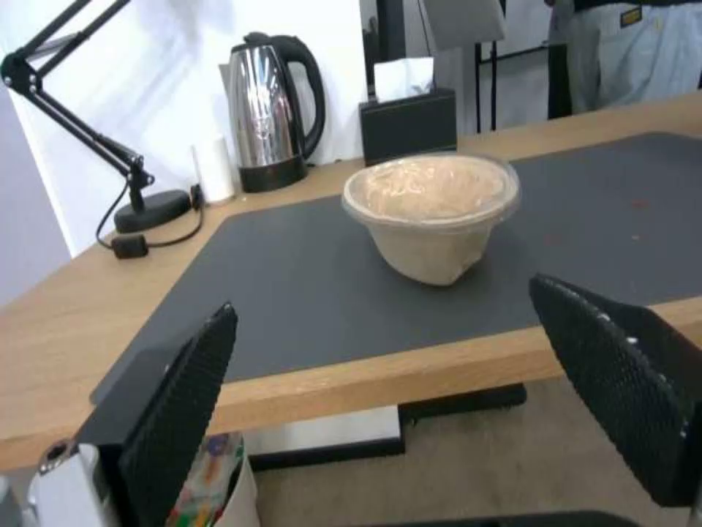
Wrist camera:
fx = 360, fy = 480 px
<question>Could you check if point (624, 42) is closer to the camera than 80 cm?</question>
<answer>No</answer>
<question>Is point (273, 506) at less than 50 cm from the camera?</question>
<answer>No</answer>
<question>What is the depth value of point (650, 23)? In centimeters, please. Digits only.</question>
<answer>104.3</answer>
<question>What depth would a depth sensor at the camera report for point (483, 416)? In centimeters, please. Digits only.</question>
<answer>130.0</answer>
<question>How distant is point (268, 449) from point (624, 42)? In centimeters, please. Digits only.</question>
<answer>149.3</answer>
